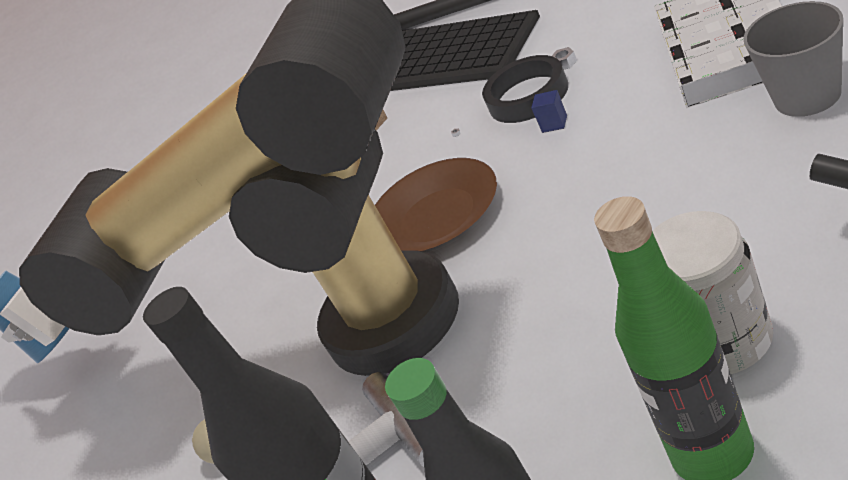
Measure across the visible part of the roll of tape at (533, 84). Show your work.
True size ≈ 9.4 cm
Edges: (488, 107), (563, 70)
Size in pixels = √((563 - 488)² + (107 - 70)²) = 84 px
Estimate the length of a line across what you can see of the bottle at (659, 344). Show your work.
True size ≈ 5.7 cm
Edges: (626, 358), (712, 322)
Size in pixels = √((712 - 626)² + (358 - 322)²) = 93 px
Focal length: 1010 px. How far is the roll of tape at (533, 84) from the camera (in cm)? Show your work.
Depth = focal length · true size / size in pixels = 1010 · 9.4 / 84 = 113.0 cm
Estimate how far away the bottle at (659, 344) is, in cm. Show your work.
Depth = focal length · true size / size in pixels = 1010 · 5.7 / 93 = 61.9 cm
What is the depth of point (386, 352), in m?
0.896
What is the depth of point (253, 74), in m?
0.722
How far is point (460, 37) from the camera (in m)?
1.314
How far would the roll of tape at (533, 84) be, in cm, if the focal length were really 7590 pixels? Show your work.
Depth = focal length · true size / size in pixels = 7590 · 9.4 / 84 = 849.4 cm
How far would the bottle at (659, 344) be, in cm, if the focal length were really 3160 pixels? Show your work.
Depth = focal length · true size / size in pixels = 3160 · 5.7 / 93 = 193.7 cm
